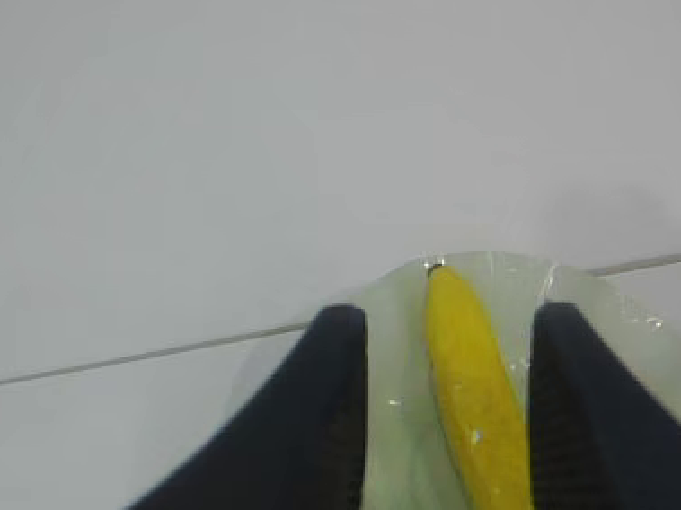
The distance between the camera and the banana @ x=480, y=417 comes out to 43.8 cm.
The along-axis distance from the fingertips to the plate @ x=665, y=363 works out to 29.5 cm.
Lining my fingers up with the banana @ x=480, y=417 takes a sideways move of 1.8 cm right.
The left/right gap between the gripper fingers and the plate @ x=665, y=363 measures 11.8 cm right.
Viewed through the wrist-mounted camera, the banana @ x=480, y=417 is displaced vertically from the gripper's boresight by 21.4 cm down.
